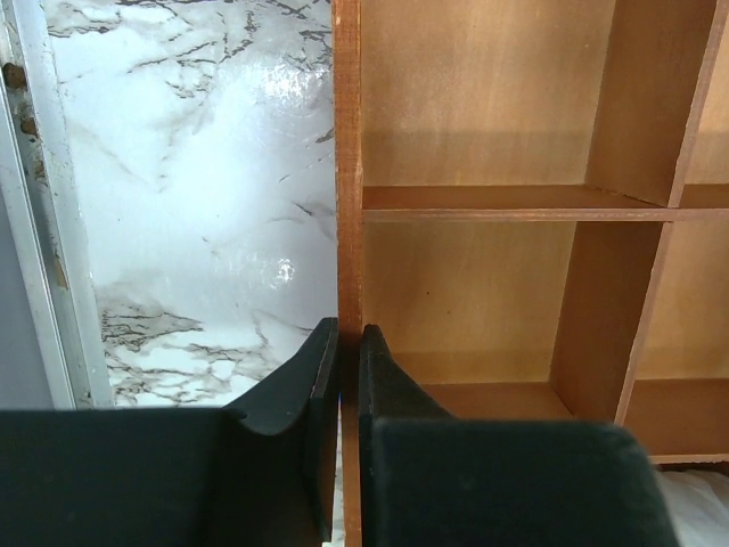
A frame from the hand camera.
Who is nearer to the camera, the surface at (352, 45) or the surface at (481, 340)?
[A] the surface at (352, 45)
[B] the surface at (481, 340)
=> A
How far does the surface at (157, 24) lie from the point of view of this shot?
[A] 212 mm
[B] 140 mm
=> B
whats closer to the camera the surface at (202, 423) or the surface at (480, 364)
[A] the surface at (480, 364)
[B] the surface at (202, 423)
=> B
camera to the surface at (117, 283) distance pls
[A] 605 mm
[B] 171 mm
[C] 322 mm
=> B
